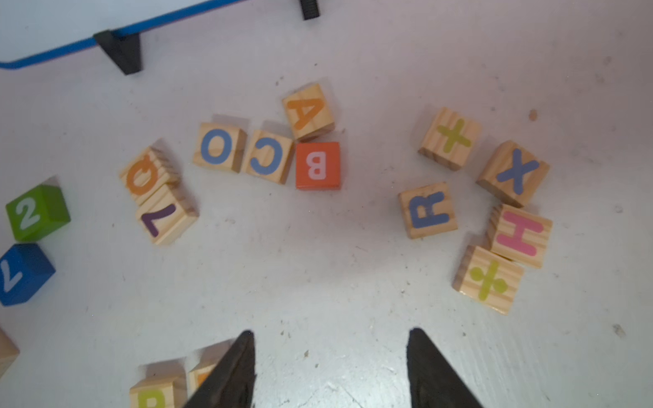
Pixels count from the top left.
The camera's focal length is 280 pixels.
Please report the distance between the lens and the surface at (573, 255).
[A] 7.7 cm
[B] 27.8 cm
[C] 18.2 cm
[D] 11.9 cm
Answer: C
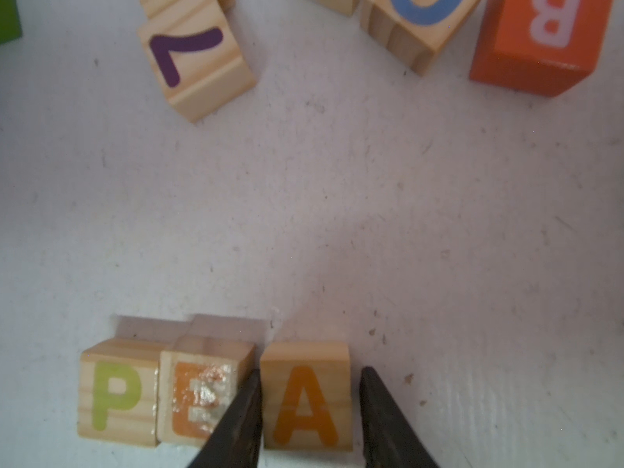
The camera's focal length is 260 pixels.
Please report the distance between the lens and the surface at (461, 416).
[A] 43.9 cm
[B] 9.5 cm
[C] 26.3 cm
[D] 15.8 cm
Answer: B
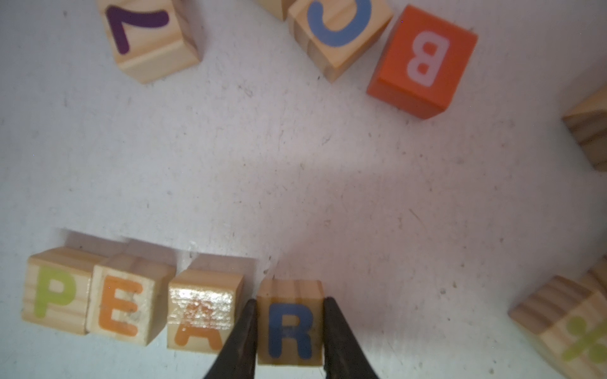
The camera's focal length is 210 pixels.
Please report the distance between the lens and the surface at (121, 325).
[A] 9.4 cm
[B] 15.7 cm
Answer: A
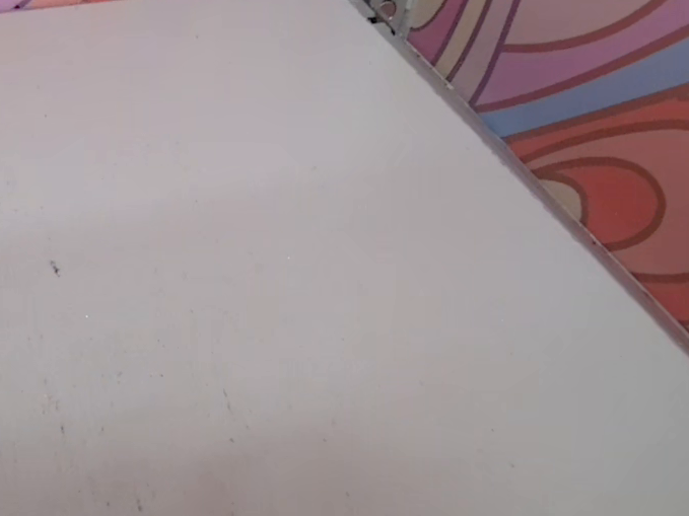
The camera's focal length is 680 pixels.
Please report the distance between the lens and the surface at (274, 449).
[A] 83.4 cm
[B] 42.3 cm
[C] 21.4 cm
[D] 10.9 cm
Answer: C
